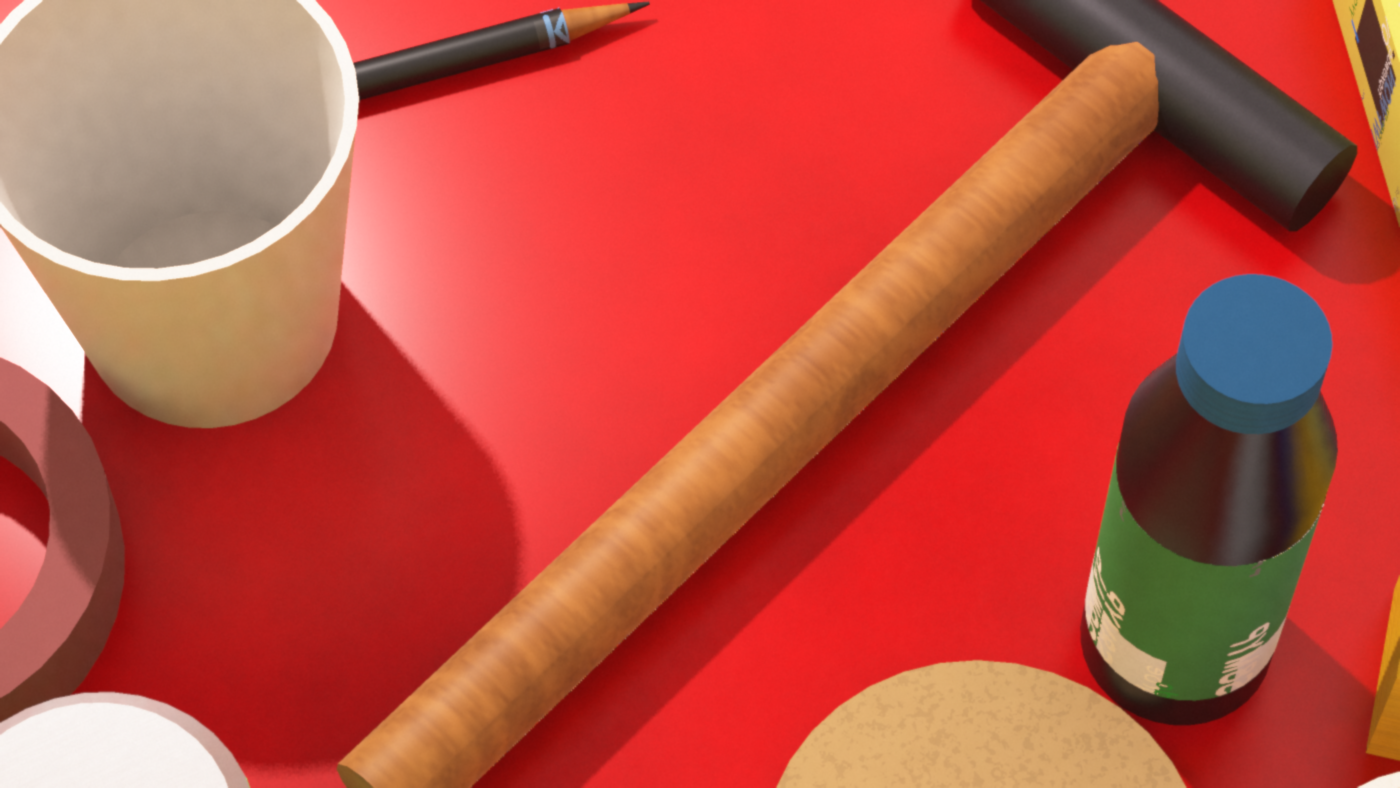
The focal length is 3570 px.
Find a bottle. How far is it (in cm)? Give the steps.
Location: (1212, 505)
Edges: (1113, 466), (1314, 531)
Size in the image = √((1314 − 1113)² + (531 − 466)²) = 211 px
True size ≈ 4.5 cm
Depth = focal length × true size / size in the image = 3570 × 4.5 / 211 = 76.1 cm
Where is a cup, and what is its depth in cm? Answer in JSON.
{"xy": [182, 184], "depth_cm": 88.7}
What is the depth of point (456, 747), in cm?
80.6
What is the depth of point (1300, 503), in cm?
74.4
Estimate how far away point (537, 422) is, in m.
0.872
